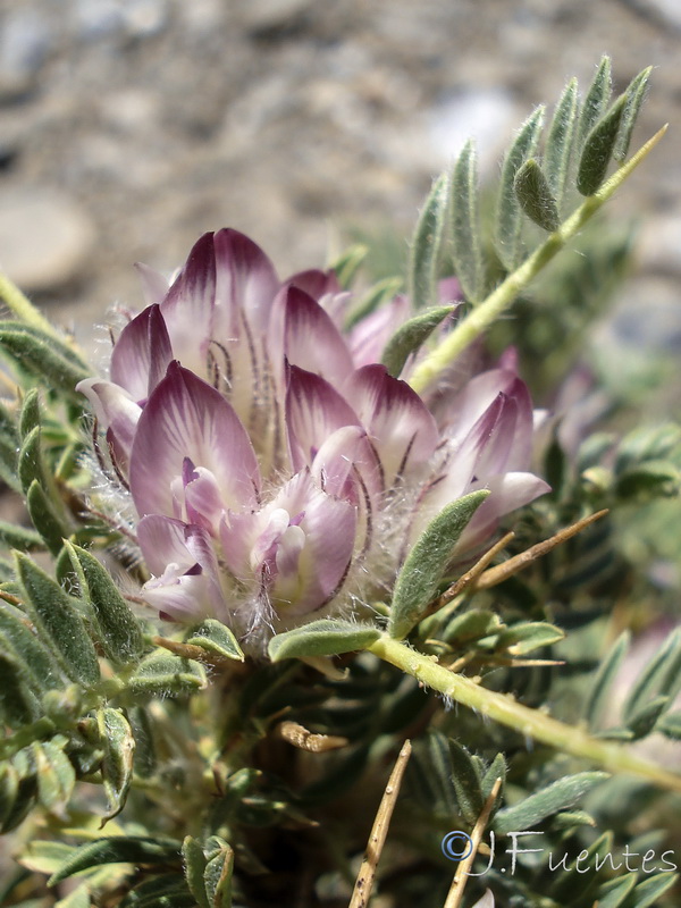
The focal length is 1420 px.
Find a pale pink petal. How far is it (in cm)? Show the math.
Pixel: (192, 438)
Edges: (157, 386), (225, 506)
Span in pixels = √((225 − 157)² + (506 − 386)²) = 138 px
Real span ≈ 1.1 cm
Distance from the camera = focal length × real span ÷ span in pixels = 1420 × 1.1 ÷ 138 = 11.3 cm
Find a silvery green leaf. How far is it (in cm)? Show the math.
Pixel: (467, 225)
Edges: (465, 143), (470, 301)
Span in pixels = √((470 − 465)² + (301 − 143)²) = 158 px
Real span ≈ 1.4 cm
Distance from the camera = focal length × real span ÷ span in pixels = 1420 × 1.4 ÷ 158 = 12.6 cm
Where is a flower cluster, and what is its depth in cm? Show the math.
Pixel: (289, 440)
Edges: (82, 383), (531, 498)
Span in pixels = √((531 − 82)² + (498 − 383)²) = 463 px
Real span ≈ 3.6 cm
Distance from the camera = focal length × real span ÷ span in pixels = 1420 × 3.6 ÷ 463 = 11.0 cm
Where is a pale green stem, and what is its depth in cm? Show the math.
Pixel: (520, 276)
Edges: (413, 387), (665, 126)
Span in pixels = √((665 − 413)² + (387 − 126)²) = 363 px
Real span ≈ 3.0 cm
Distance from the camera = focal length × real span ÷ span in pixels = 1420 × 3.0 ÷ 363 = 11.7 cm
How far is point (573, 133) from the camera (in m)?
0.115
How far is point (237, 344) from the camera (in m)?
0.119
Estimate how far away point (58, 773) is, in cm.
9.8
